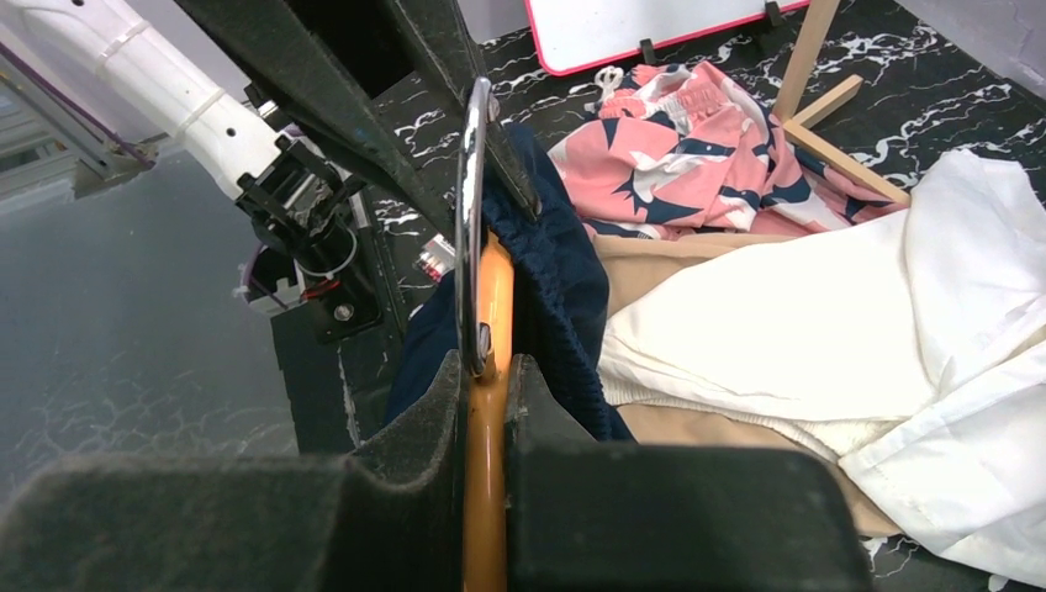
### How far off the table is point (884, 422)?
It's 2.2 in up.

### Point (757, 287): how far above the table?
It's 2.6 in up.

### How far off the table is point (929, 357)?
It's 3.0 in up.

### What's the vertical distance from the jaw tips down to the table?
The drop is 12.6 in.

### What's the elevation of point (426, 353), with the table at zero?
It's 1.2 in up.

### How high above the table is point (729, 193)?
Its height is 1.9 in.

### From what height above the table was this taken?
It's 18.0 in up.

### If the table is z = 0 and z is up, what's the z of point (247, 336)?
It's 0.0 in up.

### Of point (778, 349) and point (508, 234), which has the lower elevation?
Point (778, 349) is lower.

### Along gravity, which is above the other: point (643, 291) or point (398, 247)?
It's point (643, 291).

